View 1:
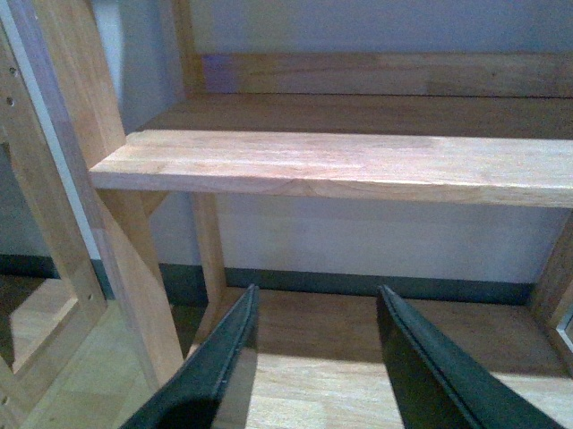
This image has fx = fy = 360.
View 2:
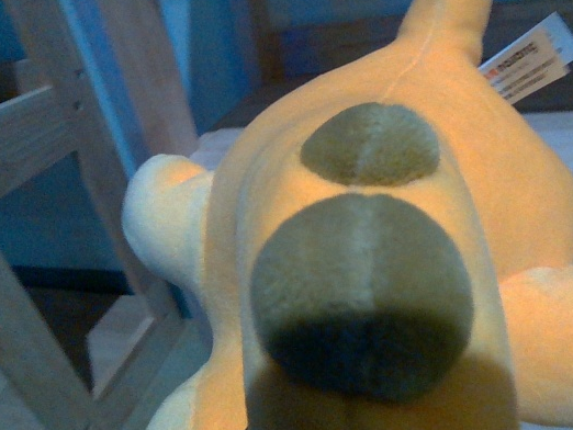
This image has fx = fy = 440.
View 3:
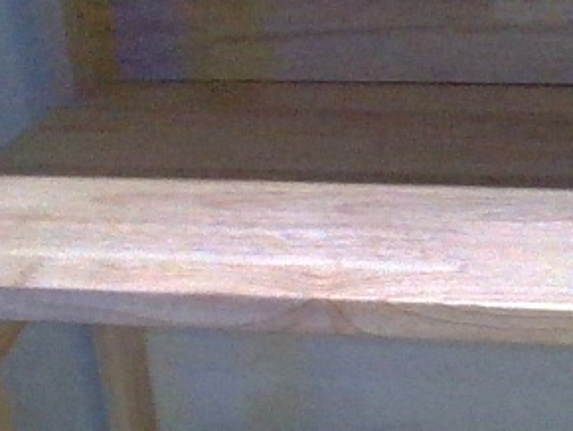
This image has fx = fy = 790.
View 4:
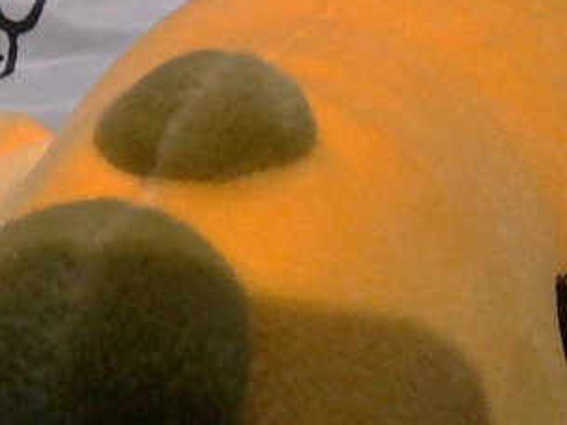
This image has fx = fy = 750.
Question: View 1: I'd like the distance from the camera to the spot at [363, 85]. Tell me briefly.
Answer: The depth at the spot at [363, 85] is 51.1 centimetres.

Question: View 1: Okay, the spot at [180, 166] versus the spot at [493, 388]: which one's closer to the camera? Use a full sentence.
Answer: Of the spot at [180, 166] and the spot at [493, 388], the lower depth value goes to the spot at [493, 388].

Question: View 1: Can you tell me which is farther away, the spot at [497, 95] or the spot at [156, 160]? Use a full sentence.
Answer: Checking the spot at [497, 95] against the spot at [156, 160], the farther from the camera turns out to be the spot at [497, 95].

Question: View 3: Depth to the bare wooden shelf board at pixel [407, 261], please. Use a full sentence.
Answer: The bare wooden shelf board at pixel [407, 261] has a depth from the camera of 31.5 centimetres.

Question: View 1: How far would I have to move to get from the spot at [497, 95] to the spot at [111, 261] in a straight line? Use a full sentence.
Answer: The vector from the spot at [497, 95] to the spot at [111, 261] has a length of 53.7 centimetres.

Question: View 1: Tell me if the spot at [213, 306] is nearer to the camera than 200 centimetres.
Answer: Yes.

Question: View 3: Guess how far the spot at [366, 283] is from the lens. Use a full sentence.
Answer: The camera is separated from the spot at [366, 283] by 30.0 centimetres.

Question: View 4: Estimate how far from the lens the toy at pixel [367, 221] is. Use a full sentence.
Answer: Along the camera's viewing axis, the toy at pixel [367, 221] is 7.8 centimetres out.

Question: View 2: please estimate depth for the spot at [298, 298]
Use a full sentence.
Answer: The estimated depth of the spot at [298, 298] from the camera is 6.1 centimetres.

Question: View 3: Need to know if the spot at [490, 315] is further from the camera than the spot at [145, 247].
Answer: No.

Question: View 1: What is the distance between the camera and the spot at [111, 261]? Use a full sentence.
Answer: The distance between the camera and the spot at [111, 261] comes out to 35.6 centimetres.

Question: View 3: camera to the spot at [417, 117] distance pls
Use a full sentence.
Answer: The spot at [417, 117] appears at a camera distance of 48.5 centimetres.

